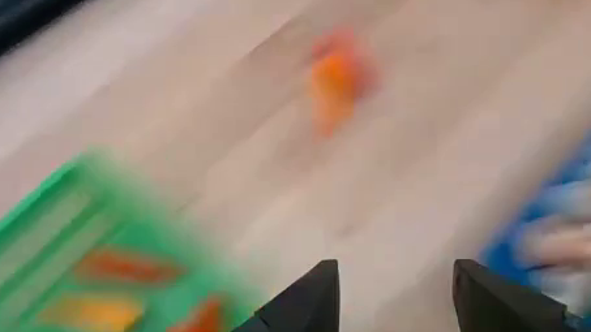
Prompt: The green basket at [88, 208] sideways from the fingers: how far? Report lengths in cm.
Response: 15.0 cm to the left, more or less.

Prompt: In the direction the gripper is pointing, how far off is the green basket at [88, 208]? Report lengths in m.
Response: Approx. 0.108 m.

